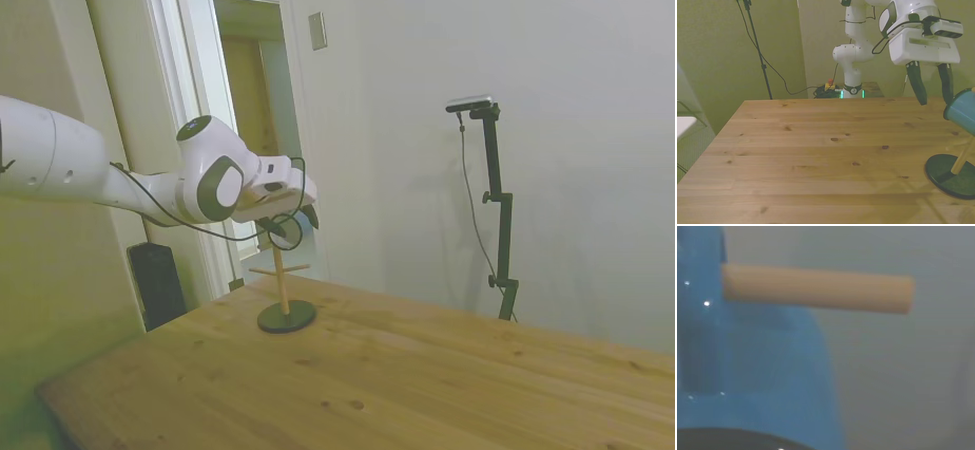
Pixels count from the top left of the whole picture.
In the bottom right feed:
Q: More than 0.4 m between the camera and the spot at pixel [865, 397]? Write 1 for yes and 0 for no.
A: 1
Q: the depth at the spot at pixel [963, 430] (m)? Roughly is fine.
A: 0.81 m
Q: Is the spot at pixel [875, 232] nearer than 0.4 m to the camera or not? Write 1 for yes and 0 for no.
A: 0
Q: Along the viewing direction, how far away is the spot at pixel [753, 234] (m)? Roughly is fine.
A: 0.75 m
